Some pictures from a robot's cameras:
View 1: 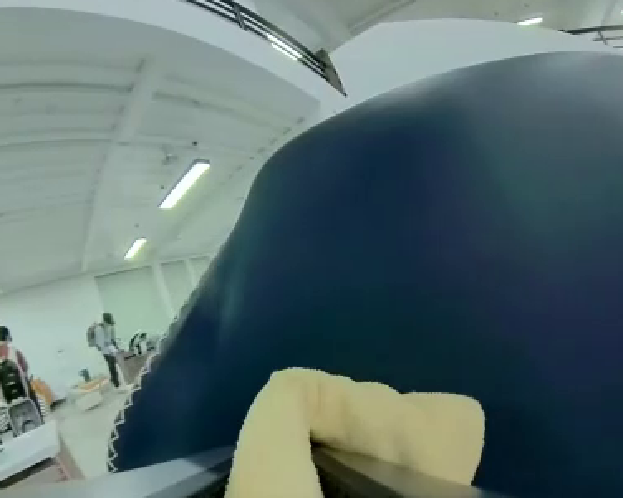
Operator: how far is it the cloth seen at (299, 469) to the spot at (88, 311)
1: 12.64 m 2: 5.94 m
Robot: 2
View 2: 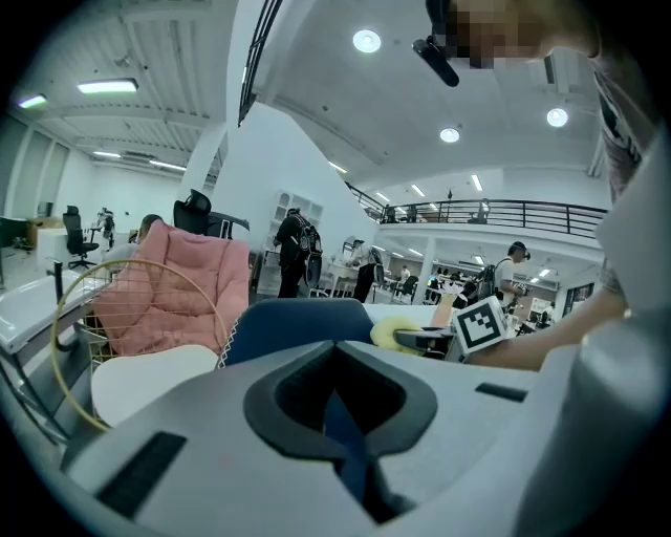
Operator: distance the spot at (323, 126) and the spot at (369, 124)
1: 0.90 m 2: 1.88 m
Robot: 2
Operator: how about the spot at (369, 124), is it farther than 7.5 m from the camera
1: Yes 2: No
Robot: 2
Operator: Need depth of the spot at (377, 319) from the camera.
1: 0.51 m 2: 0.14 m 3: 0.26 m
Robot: 1
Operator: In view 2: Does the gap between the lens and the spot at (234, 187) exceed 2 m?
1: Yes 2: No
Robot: 1
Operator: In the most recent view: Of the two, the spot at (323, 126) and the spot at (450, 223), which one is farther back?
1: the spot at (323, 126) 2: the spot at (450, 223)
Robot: 1
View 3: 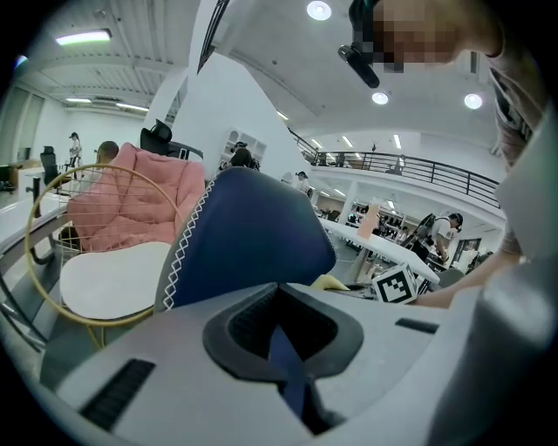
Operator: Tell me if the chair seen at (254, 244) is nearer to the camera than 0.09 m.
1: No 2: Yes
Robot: 1
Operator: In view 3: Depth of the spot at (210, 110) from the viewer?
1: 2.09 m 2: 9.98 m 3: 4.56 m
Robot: 1
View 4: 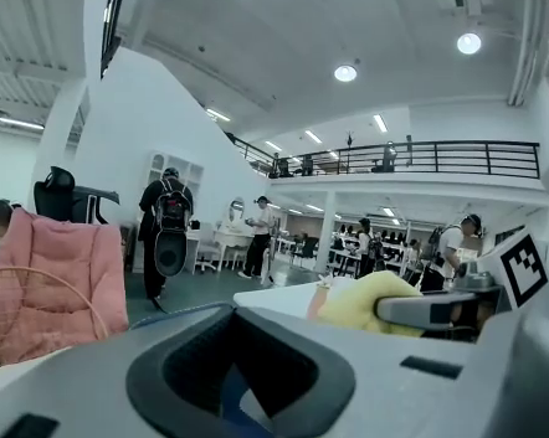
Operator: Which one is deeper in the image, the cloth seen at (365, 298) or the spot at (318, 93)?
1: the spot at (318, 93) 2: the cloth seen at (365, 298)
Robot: 1
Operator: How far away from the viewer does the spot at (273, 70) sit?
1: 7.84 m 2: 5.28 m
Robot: 2
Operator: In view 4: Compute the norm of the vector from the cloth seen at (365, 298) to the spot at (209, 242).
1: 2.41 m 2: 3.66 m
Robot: 2
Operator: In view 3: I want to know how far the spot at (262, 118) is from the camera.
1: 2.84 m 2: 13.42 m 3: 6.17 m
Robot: 1
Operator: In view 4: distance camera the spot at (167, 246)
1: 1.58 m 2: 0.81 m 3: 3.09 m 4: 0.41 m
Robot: 1
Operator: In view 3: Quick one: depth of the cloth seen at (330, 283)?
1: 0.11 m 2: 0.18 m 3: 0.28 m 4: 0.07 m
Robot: 3
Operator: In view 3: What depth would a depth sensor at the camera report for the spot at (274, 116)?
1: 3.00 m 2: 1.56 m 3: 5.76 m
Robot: 1
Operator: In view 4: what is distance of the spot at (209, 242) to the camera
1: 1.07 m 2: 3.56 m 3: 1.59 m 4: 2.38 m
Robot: 2
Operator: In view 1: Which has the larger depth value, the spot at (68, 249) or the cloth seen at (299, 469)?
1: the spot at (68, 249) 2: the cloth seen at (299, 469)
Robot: 1
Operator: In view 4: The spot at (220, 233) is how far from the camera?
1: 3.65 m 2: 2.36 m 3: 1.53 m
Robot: 1
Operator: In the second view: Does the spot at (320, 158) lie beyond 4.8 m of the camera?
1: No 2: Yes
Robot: 1
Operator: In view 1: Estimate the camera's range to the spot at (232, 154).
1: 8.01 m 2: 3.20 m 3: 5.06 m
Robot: 2
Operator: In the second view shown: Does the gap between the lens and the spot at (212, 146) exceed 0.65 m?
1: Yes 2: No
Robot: 1
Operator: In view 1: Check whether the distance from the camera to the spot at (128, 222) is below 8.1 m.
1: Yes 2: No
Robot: 1
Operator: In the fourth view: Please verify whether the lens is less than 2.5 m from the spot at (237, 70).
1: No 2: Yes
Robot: 1
